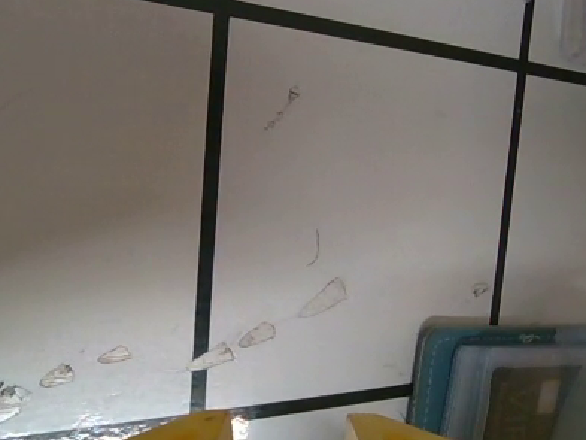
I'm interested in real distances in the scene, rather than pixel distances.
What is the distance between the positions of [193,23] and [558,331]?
158 millimetres

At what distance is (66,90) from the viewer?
12.2 centimetres

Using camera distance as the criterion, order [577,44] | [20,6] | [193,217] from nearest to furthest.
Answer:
1. [20,6]
2. [193,217]
3. [577,44]

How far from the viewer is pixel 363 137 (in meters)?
0.16

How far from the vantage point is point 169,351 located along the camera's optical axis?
14.0 centimetres

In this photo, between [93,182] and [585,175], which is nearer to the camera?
[93,182]

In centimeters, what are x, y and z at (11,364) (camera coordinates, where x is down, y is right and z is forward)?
(3.1, -6.0, 12.4)

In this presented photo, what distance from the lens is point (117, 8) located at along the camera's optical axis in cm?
12.5

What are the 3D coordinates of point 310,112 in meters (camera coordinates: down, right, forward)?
(-0.027, 0.004, 0.151)

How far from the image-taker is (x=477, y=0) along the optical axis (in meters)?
0.17

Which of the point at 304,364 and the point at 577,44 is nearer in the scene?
the point at 304,364

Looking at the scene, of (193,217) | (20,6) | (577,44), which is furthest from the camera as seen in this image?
(577,44)

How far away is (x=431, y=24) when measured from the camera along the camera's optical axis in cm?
16.5

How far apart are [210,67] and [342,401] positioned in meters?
0.10

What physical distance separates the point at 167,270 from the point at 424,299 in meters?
0.08

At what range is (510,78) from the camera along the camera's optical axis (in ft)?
0.60

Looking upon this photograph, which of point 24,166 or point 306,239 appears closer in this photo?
point 24,166

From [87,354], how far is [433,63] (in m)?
0.12

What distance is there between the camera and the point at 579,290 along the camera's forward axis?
0.21m

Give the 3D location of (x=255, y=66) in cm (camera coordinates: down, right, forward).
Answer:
(-3.7, -0.9, 14.2)

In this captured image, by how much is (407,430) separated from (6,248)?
0.289 feet

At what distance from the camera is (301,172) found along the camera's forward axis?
0.15 meters
